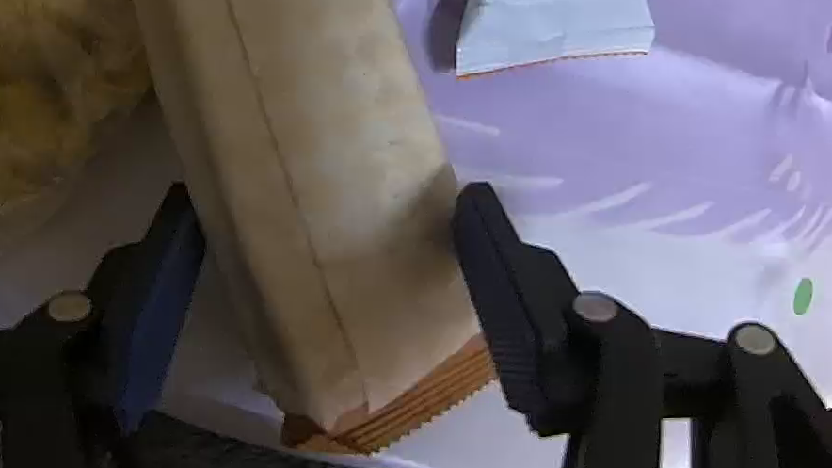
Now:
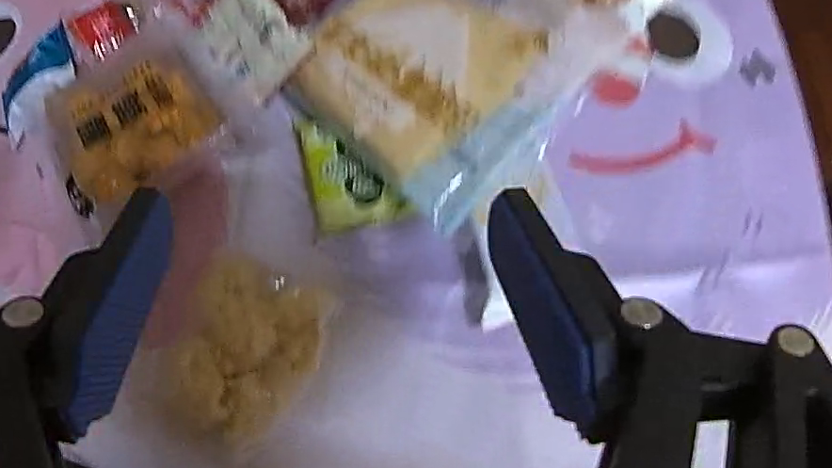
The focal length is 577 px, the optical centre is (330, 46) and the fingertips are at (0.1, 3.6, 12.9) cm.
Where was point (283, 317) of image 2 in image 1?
out of view
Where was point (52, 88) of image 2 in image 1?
out of view
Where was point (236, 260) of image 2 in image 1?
out of view
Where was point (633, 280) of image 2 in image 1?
[692, 59]
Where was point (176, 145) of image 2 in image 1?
out of view
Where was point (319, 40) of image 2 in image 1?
out of view
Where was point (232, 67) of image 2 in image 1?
out of view
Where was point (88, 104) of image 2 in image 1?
out of view
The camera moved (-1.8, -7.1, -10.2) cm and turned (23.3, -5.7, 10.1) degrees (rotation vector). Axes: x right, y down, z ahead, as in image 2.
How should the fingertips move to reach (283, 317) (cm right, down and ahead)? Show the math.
Same point in image 1: out of view, so can't triangulate
Depth ≈ 22.5 cm
Right of the camera ≈ -2.0 cm
Down from the camera ≈ 11.5 cm
Offset = (right, down, depth) − fingertips = (-2.0, 11.5, 22.5) − (0.1, 3.6, 12.9) = (-2.1, 7.9, 9.6) cm
If I closed now, would that point be between the fingertips? no
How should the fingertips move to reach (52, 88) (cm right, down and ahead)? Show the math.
Same point in image 1: out of view, so can't triangulate
Depth ≈ 30.1 cm
Right of the camera ≈ -15.8 cm
Down from the camera ≈ 2.4 cm
Offset = (right, down, depth) − fingertips = (-15.8, 2.4, 30.1) − (0.1, 3.6, 12.9) = (-15.9, -1.2, 17.2) cm
If I closed now, would that point be between the fingertips? no
